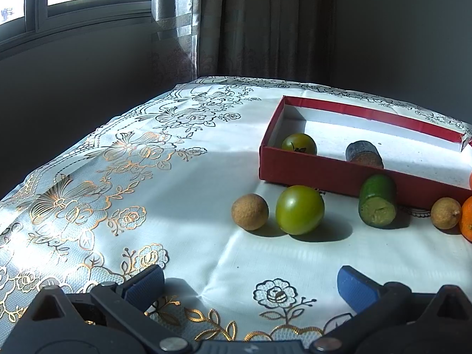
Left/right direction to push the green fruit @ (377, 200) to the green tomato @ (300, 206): left.
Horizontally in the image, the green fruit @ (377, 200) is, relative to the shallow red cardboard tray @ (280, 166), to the right.
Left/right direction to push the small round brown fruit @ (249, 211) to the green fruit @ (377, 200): right.
